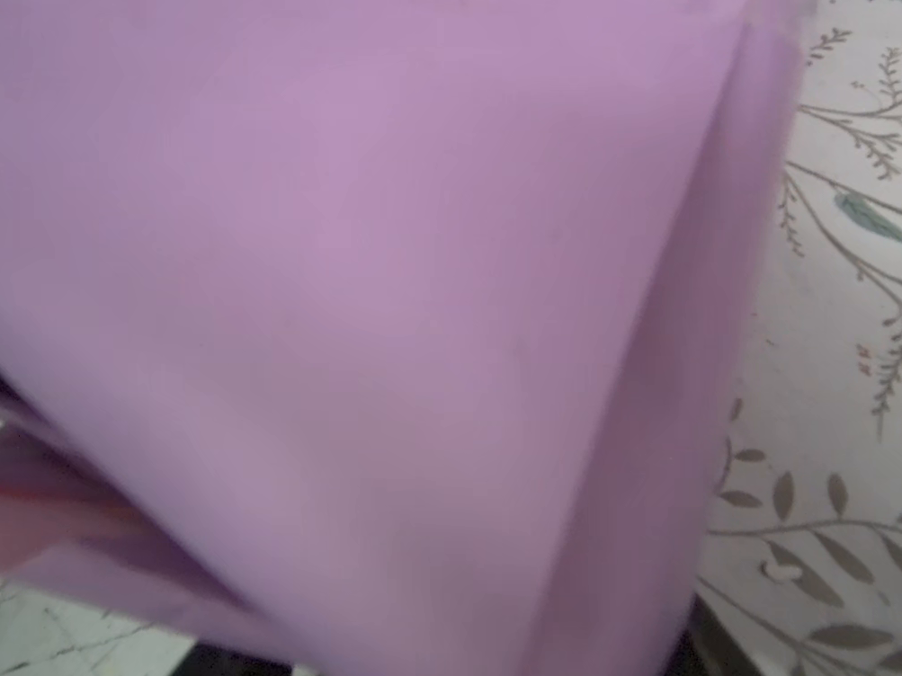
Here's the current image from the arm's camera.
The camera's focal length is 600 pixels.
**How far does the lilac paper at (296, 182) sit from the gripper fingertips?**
roughly 2.6 in

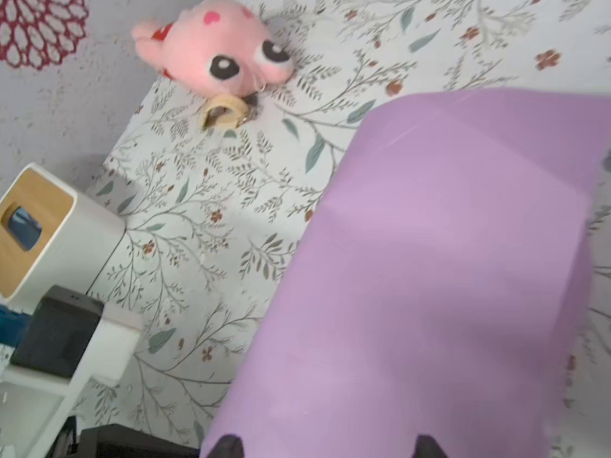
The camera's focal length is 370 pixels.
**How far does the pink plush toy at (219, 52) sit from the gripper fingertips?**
roughly 14.1 in

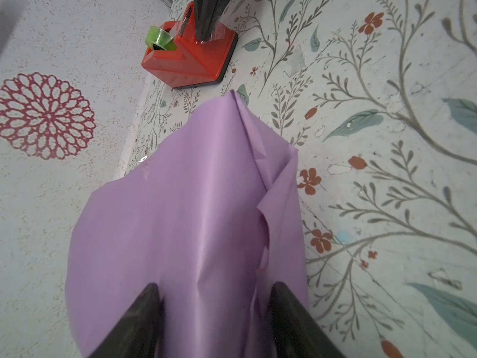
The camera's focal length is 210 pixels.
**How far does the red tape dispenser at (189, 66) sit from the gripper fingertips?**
roughly 9.7 in

